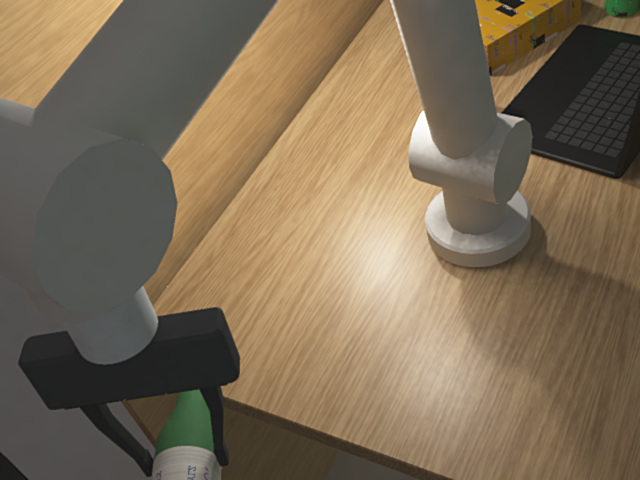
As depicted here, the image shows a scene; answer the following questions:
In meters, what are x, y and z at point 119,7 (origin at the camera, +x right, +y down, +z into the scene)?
(-0.133, -0.155, 0.527)

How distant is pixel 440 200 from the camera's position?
111.7cm

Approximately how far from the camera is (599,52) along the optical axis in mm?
1306

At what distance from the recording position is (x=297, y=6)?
1358 millimetres

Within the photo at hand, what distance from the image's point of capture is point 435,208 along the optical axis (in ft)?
3.635

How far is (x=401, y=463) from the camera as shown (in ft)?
2.943

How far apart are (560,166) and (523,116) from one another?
11.9cm

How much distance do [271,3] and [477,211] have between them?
538 mm

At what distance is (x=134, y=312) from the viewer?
0.552m

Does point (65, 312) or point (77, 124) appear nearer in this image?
point (77, 124)

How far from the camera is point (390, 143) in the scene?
128.0 centimetres

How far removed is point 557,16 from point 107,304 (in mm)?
1105

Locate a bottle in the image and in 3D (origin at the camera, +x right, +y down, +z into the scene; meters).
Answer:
[186, 442], at (-0.116, 0.176, 0.690)

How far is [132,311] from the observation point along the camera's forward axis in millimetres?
550

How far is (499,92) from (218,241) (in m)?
0.524

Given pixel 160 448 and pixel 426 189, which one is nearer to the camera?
pixel 160 448

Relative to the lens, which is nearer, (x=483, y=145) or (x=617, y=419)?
(x=617, y=419)

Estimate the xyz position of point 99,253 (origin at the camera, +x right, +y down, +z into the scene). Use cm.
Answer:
(-13.1, 0.8, 47.2)
